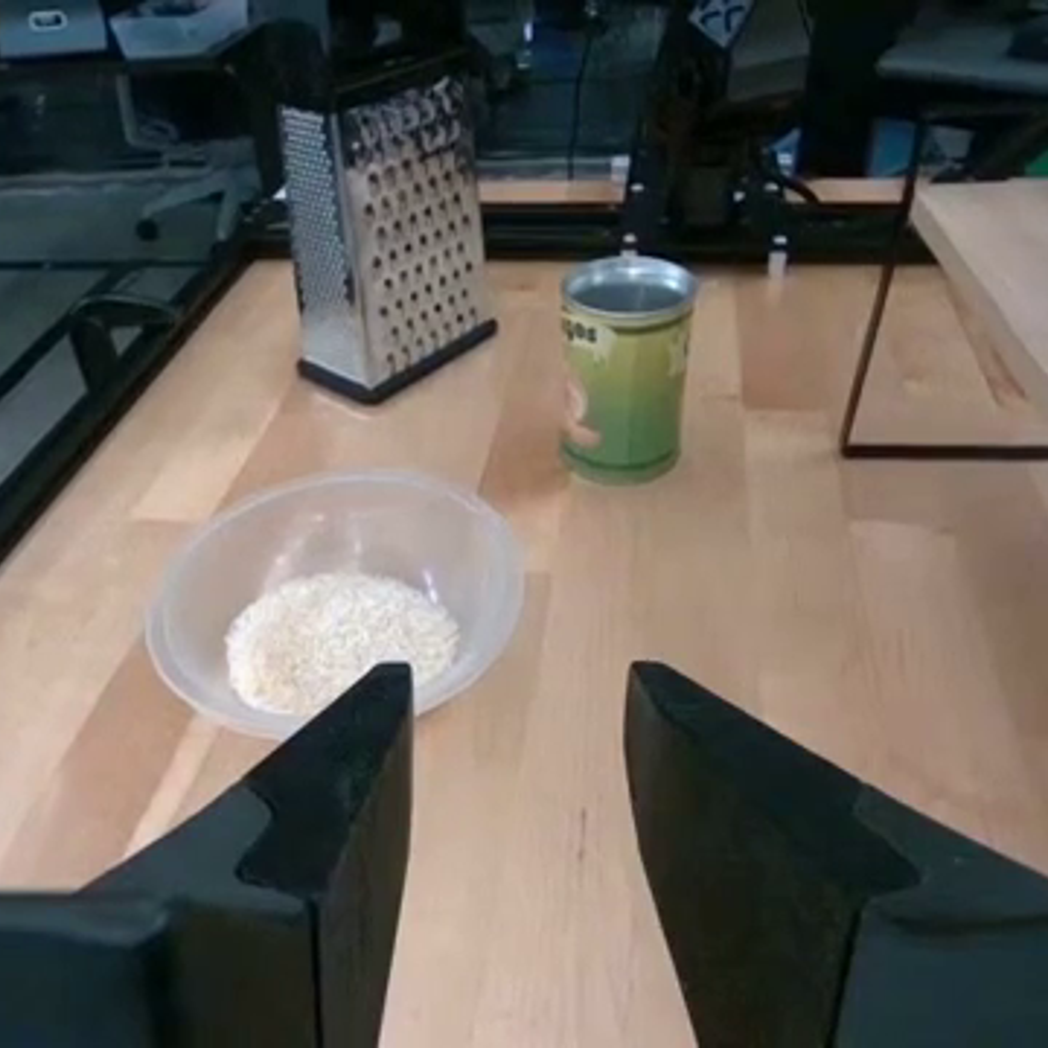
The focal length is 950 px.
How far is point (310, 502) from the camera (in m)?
0.455
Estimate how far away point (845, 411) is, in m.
0.543
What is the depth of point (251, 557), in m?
0.449
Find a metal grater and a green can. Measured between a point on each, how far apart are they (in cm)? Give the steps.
Metal grater: pixel (376, 155), depth ~ 52.5 cm
Green can: pixel (630, 295), depth ~ 48.1 cm
Gap in the image plane ~ 15.9 cm
Depth gap = 52.5 - 48.1 = 4.4 cm
Total distance = sqrt(gap in the image plane**2 + depth gap**2) = sqrt(15.9**2 + 4.4**2) = 16.5 cm
